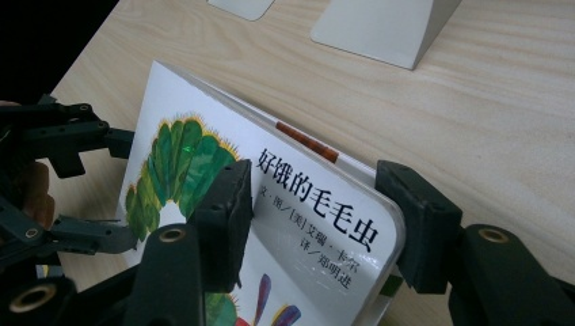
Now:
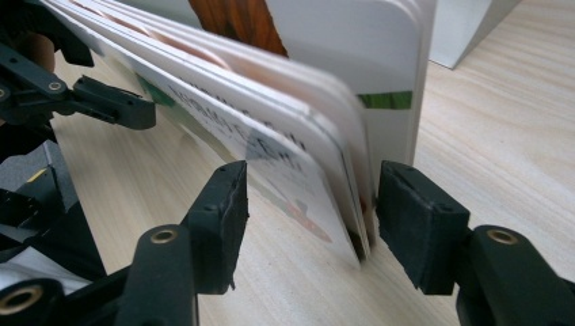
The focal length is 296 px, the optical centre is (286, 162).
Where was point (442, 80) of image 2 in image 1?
[404, 85]
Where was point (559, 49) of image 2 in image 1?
[539, 22]
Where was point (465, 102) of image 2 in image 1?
[432, 111]
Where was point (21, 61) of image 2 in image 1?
moved
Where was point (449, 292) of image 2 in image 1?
on the gripper
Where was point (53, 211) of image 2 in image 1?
hidden
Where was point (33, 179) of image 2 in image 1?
hidden
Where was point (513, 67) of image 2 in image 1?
[484, 55]
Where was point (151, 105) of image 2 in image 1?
moved
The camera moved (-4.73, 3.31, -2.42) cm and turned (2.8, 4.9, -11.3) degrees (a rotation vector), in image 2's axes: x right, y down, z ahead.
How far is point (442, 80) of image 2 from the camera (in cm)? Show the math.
Same point in image 1: (404, 85)
Lens distortion: small
Corrected for the turn = (404, 85) rotated by (-2.8, -4.9, 11.3) degrees = (385, 123)
Shift in x = 385 − 442 = -57 px
Pixels from centre = 385 − 286 = 99 px
Depth = (focal length × move right − pixels from centre × move ahead) ÷ shift = (296 × (-4.73) − 99 × (-2.42)) ÷ (-57) = (-1400.08 − (-239.58)) ÷ (-57) = -1160.5 ÷ (-57) = 20.4 cm
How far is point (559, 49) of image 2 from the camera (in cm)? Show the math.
Same point in image 1: (539, 22)
Lens distortion: small
Corrected for the turn = (539, 22) rotated by (-2.8, -4.9, 11.3) degrees = (513, 93)
Shift in x = 513 − 559 = -46 px
Pixels from centre = 513 − 286 = 227 px
Depth = (focal length × move right − pixels from centre × move ahead) ÷ shift = (296 × (-4.73) − 227 × (-2.42)) ÷ (-46) = (-1400.08 − (-549.34)) ÷ (-46) = -850.74 ÷ (-46) = 18.5 cm
